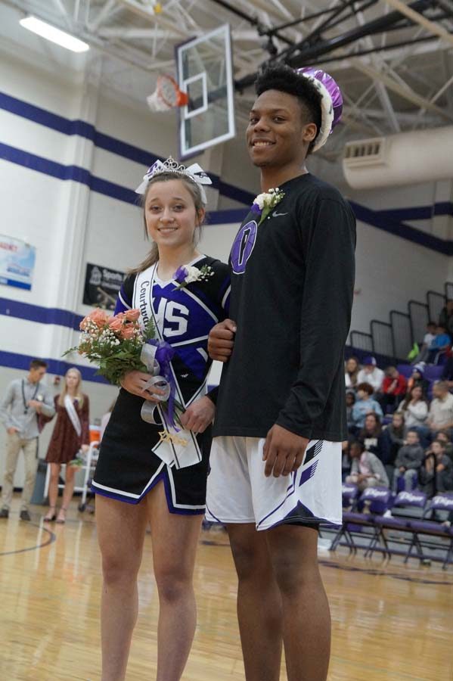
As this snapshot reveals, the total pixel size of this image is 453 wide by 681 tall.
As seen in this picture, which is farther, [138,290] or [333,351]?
[138,290]

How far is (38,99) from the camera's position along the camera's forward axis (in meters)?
15.4

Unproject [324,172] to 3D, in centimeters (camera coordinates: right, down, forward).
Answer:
(224, -387, 2011)

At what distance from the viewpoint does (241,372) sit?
232 cm

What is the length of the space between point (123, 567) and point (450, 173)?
13.0 metres

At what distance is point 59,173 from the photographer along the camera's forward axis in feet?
51.8

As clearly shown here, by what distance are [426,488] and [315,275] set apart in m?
9.32

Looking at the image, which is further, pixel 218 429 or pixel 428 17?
pixel 428 17

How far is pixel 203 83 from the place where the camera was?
1280cm

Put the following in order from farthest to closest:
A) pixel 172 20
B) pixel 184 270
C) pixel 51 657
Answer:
pixel 172 20 → pixel 51 657 → pixel 184 270

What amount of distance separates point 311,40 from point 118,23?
4.03m

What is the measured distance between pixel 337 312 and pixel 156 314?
73cm

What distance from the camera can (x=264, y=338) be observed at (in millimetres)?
2307

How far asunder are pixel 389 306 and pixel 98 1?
817 centimetres

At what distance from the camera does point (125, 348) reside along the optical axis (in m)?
2.66

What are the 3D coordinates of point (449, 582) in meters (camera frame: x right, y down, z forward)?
(2.11, 2.28, 8.27)

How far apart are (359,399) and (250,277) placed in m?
11.6

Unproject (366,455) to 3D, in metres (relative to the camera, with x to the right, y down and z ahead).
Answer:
(1.85, 1.52, 11.55)

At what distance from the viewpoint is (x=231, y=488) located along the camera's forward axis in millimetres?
2379

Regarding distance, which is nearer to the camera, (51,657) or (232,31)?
(51,657)

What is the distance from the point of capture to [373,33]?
40.2ft

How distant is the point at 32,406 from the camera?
998 centimetres

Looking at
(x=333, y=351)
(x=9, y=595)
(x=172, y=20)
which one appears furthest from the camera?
(x=172, y=20)
